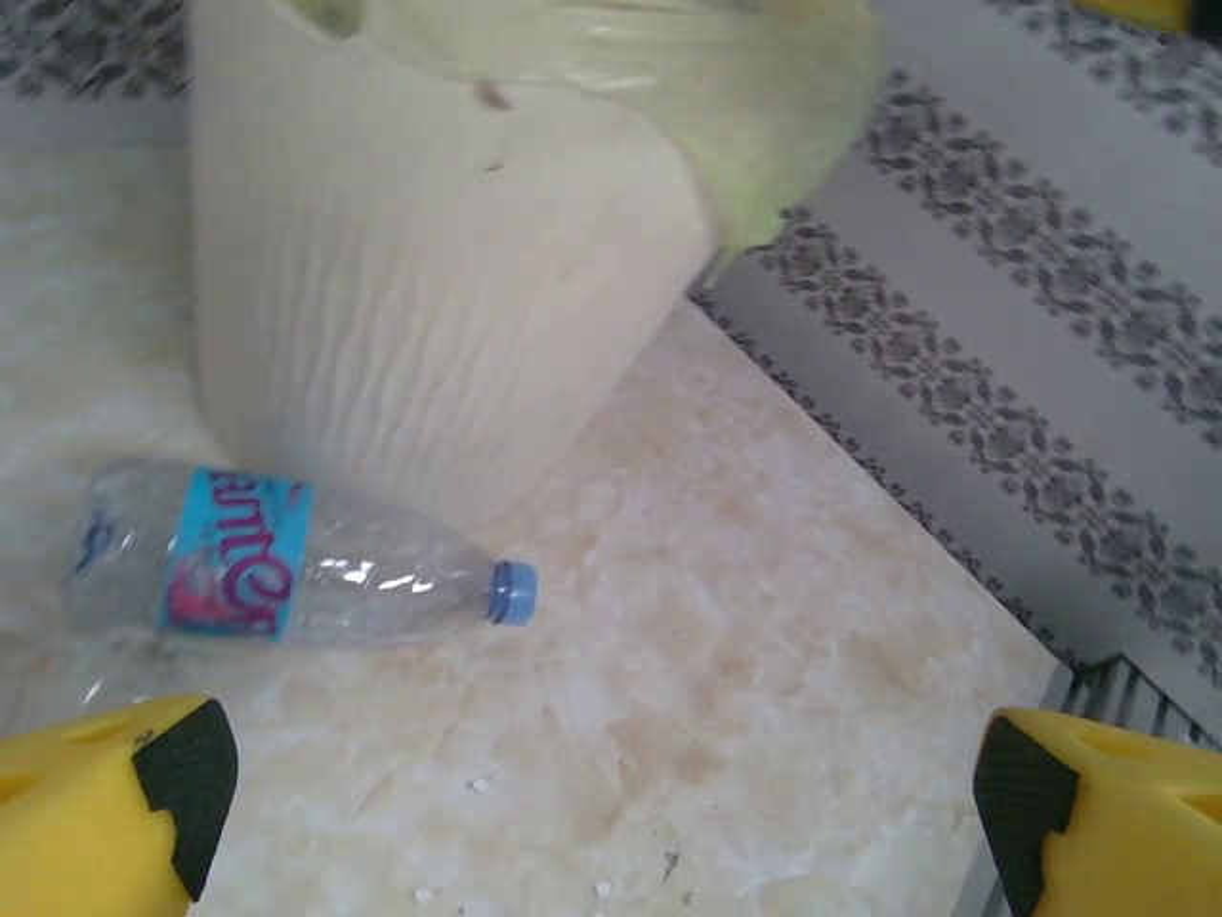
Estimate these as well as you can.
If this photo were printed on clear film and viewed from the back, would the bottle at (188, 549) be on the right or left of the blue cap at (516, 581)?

right

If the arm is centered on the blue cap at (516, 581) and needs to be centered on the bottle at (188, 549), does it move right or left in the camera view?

left

